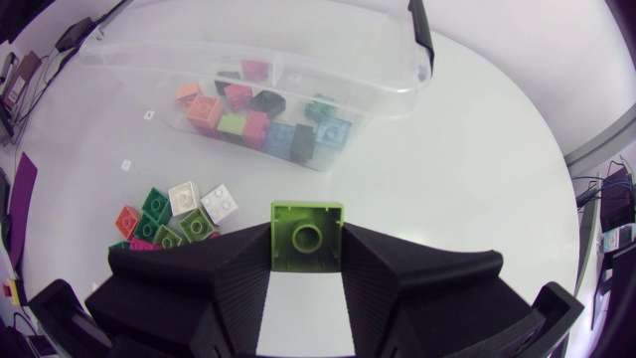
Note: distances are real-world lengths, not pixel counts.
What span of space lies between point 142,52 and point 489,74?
0.601 m

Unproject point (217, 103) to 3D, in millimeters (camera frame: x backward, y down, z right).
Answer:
(-163, -50, -72)

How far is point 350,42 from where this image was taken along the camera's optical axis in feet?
0.852

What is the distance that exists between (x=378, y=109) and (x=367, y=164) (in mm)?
178

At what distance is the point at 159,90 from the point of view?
165mm

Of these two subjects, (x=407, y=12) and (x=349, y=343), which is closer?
(x=407, y=12)

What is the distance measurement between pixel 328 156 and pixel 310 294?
14.4 cm

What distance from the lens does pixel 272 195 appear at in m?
0.247

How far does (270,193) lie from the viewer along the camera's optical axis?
247 millimetres

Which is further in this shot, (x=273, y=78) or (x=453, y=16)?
(x=453, y=16)

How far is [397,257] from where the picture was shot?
0.052m

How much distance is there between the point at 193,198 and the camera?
8.66 inches

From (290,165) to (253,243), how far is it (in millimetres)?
194

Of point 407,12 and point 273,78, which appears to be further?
point 407,12

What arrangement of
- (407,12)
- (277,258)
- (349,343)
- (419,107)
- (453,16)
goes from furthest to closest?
(453,16), (419,107), (349,343), (407,12), (277,258)

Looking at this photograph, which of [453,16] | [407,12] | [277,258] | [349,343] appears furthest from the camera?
[453,16]

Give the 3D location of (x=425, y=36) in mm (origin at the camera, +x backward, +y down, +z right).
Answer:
(-98, -73, 65)

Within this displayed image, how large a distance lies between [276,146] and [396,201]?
0.150 m

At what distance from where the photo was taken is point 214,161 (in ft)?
0.842

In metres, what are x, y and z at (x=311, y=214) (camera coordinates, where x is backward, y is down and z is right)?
(-0.094, 0.020, 0.001)

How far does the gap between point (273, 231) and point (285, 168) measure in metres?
0.170

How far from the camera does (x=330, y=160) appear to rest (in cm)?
21.5

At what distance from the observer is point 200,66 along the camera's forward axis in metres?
0.097
